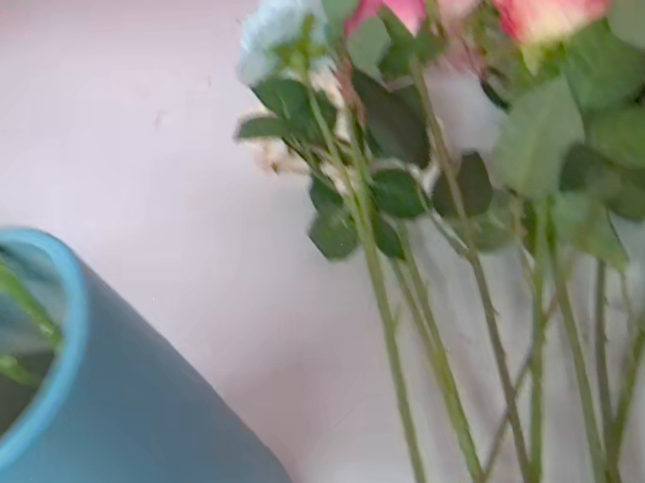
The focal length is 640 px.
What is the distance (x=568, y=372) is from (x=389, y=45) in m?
0.188

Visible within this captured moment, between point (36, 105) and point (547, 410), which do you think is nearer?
point (547, 410)

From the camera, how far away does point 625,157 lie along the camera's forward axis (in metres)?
0.357

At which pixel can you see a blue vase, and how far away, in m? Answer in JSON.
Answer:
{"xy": [99, 440], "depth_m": 0.157}

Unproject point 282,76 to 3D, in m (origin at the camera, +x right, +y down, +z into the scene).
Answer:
(-0.029, -0.099, 0.409)

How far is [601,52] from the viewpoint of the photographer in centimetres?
37.9

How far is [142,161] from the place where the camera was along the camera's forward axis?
48.4 centimetres

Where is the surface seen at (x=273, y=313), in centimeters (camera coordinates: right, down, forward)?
(-3.4, 4.2, 39.4)

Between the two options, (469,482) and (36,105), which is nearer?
(469,482)

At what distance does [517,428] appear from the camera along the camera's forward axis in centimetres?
32.4

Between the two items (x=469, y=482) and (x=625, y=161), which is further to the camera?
(x=625, y=161)

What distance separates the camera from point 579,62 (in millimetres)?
379

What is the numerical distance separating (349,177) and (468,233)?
0.072 m

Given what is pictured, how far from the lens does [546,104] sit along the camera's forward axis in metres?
0.370

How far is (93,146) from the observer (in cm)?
50.3

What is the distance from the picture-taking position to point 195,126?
49.3 centimetres

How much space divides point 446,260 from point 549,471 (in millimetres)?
119

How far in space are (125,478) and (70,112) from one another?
0.434 meters
